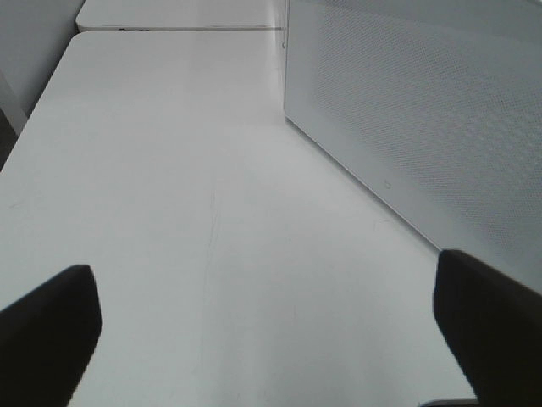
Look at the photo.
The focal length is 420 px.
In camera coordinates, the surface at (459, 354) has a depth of 11.1 cm.
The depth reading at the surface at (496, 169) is 31.8 cm.
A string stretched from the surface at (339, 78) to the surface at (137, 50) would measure 38.6 cm.
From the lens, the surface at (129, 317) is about 38.4 cm away.
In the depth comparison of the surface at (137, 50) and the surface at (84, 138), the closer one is the surface at (84, 138).
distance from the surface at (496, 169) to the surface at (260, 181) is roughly 25.1 cm
